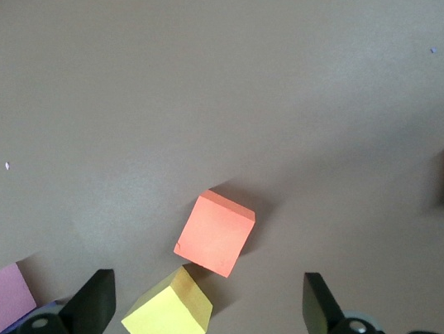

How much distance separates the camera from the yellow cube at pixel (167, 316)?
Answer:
About 12.4in.
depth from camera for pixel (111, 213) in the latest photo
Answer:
About 14.9in.
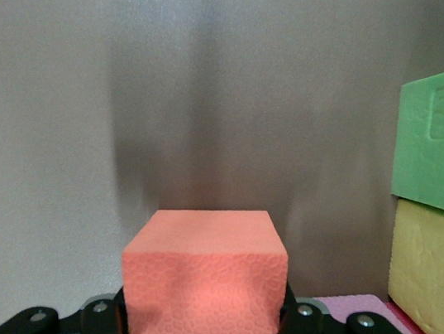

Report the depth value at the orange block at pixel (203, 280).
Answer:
About 4.5in.
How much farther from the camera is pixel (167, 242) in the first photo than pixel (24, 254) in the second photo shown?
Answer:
7.8in.
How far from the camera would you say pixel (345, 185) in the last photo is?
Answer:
About 6.9in.
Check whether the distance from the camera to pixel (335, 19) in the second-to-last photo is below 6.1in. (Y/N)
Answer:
N.
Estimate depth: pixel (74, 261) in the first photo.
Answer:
About 15.2in.
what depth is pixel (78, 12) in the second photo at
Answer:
About 6.3in.
